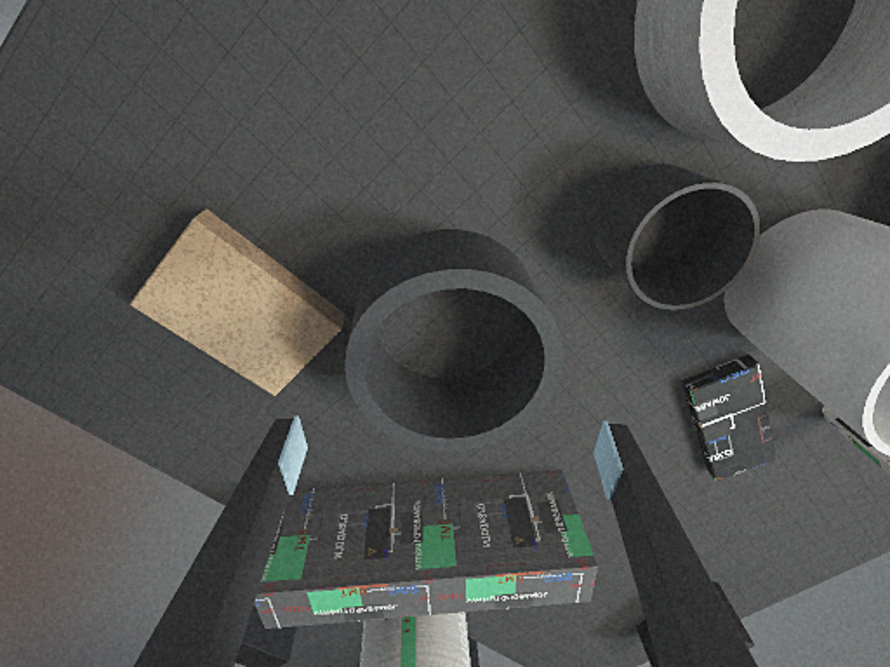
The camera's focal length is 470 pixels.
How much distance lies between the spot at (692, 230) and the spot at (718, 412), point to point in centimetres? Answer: roughly 11.3 centimeters
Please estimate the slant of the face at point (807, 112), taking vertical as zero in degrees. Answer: roughly 0°
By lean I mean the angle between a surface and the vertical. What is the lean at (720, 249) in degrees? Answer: roughly 0°
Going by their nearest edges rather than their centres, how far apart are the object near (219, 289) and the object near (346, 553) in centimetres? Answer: roughly 8.4 centimeters
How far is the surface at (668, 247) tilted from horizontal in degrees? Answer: roughly 1°
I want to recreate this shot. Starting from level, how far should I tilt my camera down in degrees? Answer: roughly 60°
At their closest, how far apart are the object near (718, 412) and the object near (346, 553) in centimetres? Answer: roughly 8.4 centimeters
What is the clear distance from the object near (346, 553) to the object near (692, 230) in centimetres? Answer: roughly 13.6 centimeters
